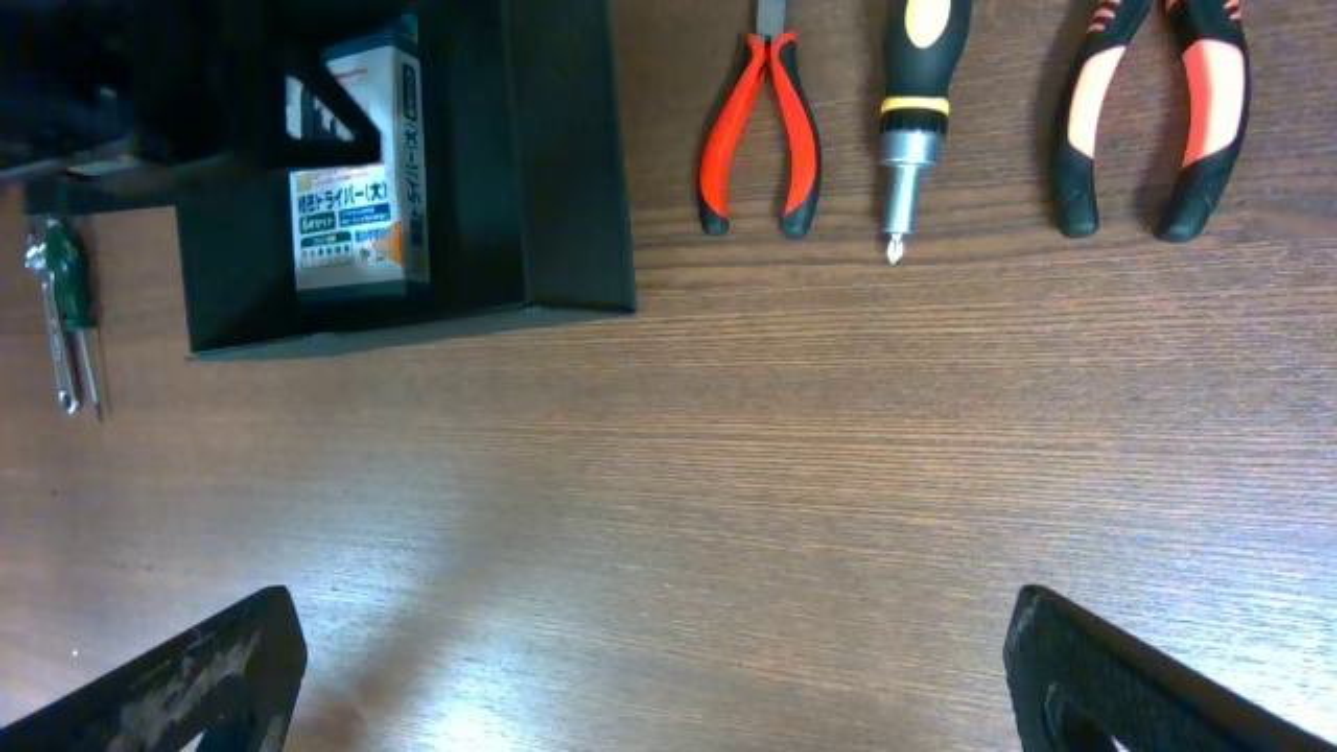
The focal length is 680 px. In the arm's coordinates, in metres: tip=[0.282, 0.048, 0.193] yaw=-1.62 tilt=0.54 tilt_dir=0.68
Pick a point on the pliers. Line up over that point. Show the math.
Pliers: pixel (1074, 145)
Going straight down, the gripper lands at: (845, 445)
Error right in the picture ≈ 0.079 m
Error up in the picture ≈ 0.111 m
Picture right, in the arm's axes = (cos(yaw), sin(yaw)) = (cos(-1.62), sin(-1.62)) = (-0.049, -0.999)
Picture up, in the arm's axes = (-sin(yaw), cos(yaw)) = (0.999, -0.049)
Move = error right * picture right + error up * picture up = 0.079 * (-0.049, -0.999) + 0.111 * (0.999, -0.049) = (0.107, -0.084) m
Target = tip + move = (0.282, 0.048) + (0.107, -0.084) = (0.389, -0.036) m
Length of the move = sqrt(0.107^2 + (-0.084)^2) = 0.136 m
Lined up already (within 0.02 m)? 0.136 >= 0.02, so no
